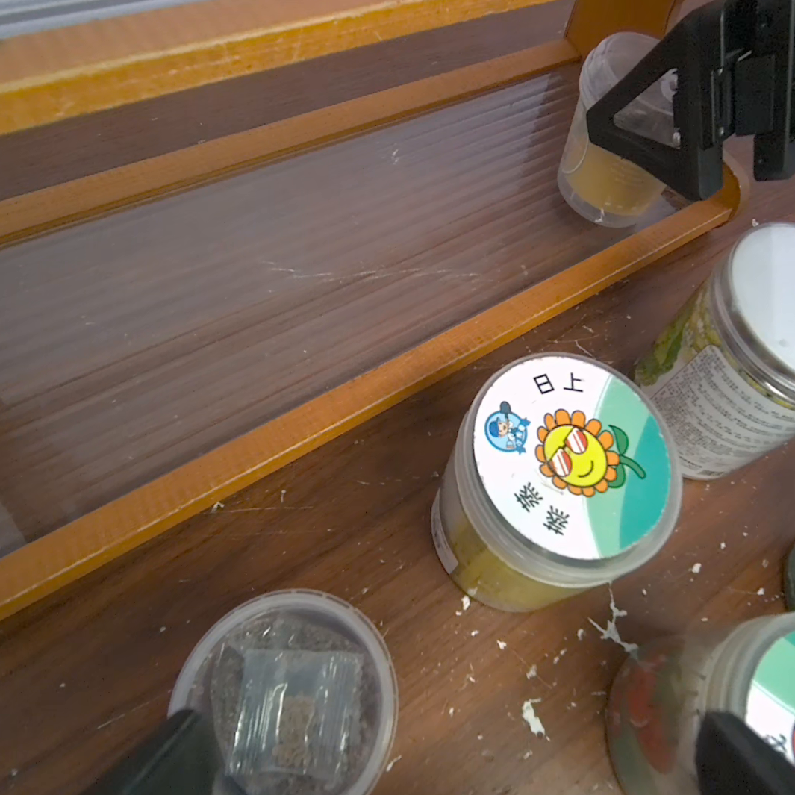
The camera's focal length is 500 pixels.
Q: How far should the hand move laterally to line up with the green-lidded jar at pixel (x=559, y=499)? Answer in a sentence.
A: To line the gripper up with the green-lidded jar at pixel (x=559, y=499), it needs to move 3.9cm to the right.
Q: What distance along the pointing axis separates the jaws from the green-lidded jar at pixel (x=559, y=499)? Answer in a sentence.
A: Looking down the gripper's axis, the fingertips are behind the green-lidded jar at pixel (x=559, y=499) by 8.6cm.
